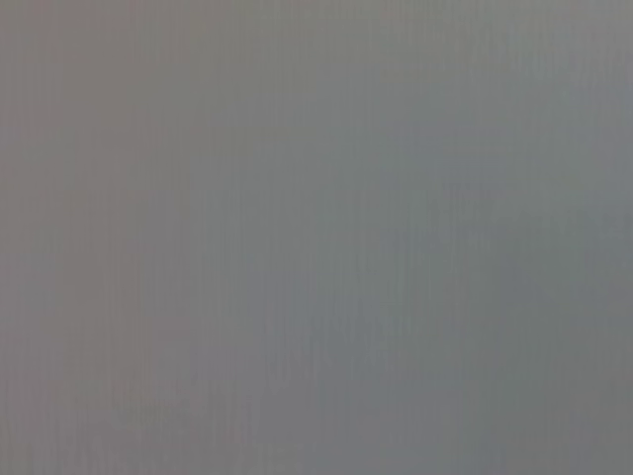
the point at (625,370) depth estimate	15.6 in
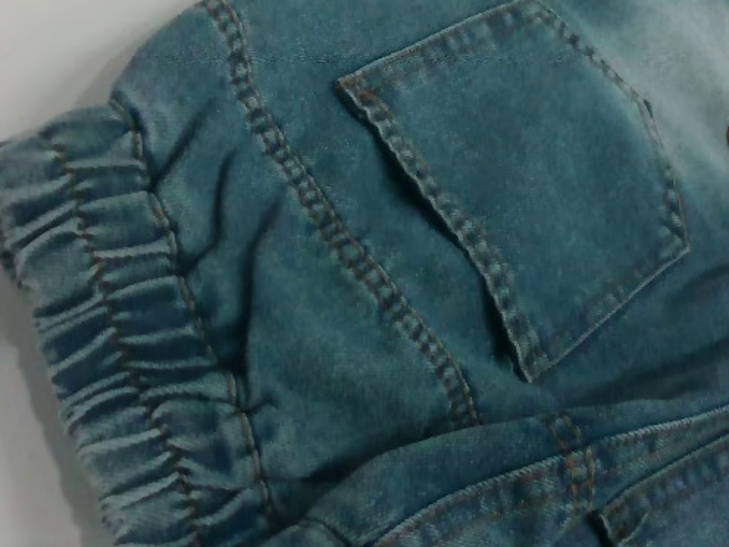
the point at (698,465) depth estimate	11.6 in
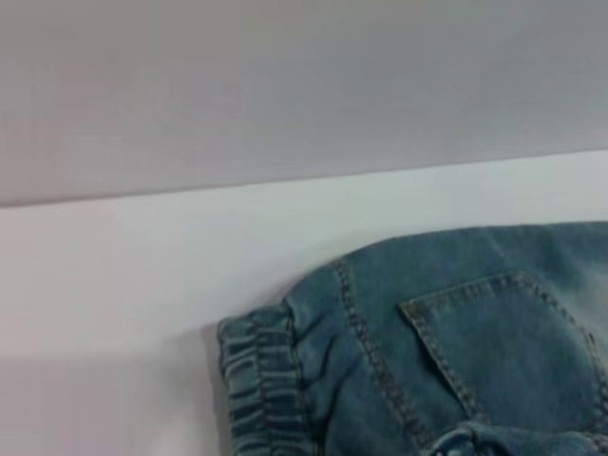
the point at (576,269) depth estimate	16.8 in
